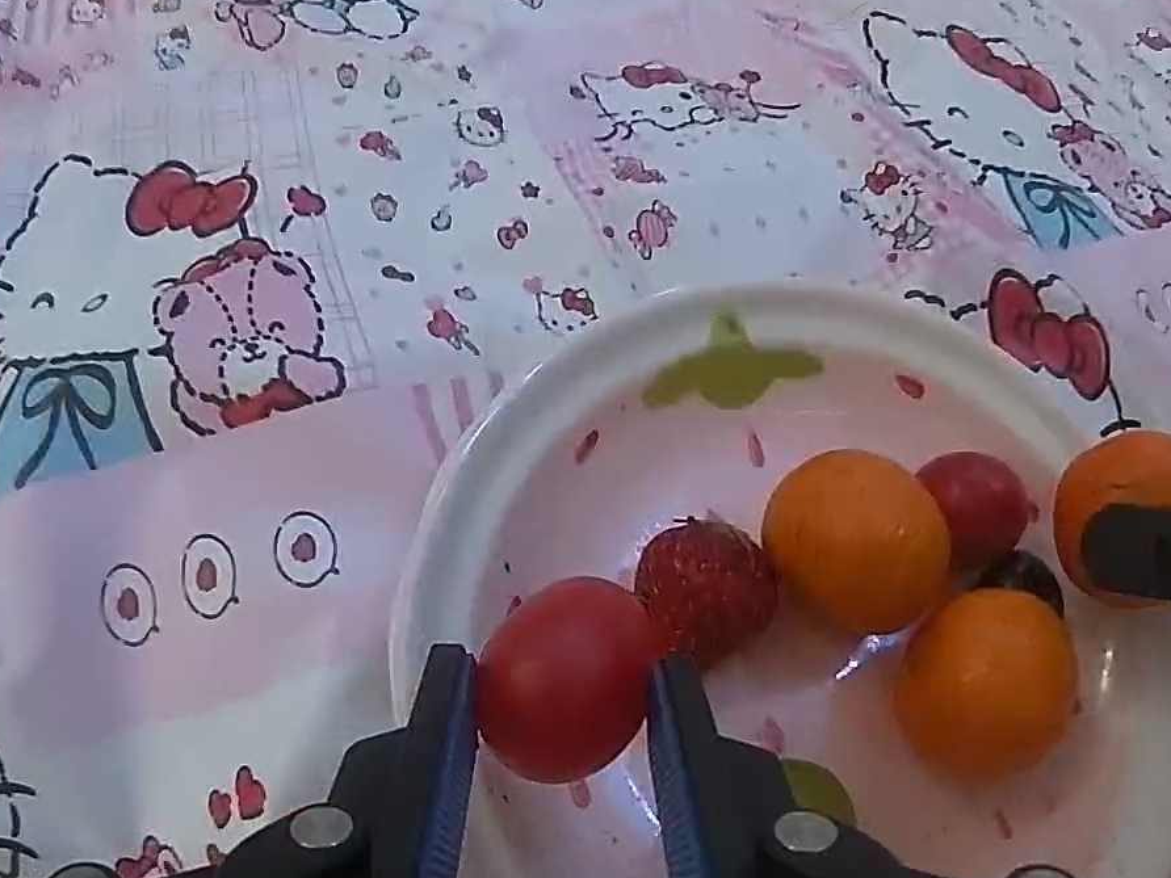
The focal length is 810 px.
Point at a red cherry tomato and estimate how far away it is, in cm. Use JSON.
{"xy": [563, 669], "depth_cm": 11.5}
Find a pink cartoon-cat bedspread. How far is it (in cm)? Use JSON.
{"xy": [96, 290], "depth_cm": 19.5}
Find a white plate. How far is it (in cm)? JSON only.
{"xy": [570, 474], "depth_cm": 18.7}
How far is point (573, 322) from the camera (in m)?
0.21
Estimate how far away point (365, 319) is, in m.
0.19
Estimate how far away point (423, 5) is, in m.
0.28
